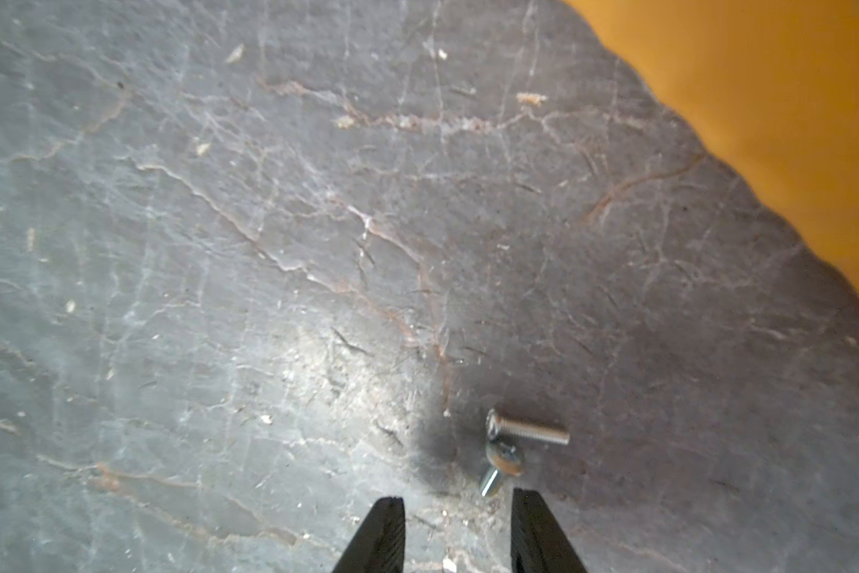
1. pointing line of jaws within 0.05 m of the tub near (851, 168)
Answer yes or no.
no
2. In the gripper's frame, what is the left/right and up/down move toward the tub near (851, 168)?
right by 0.089 m, up by 0.078 m
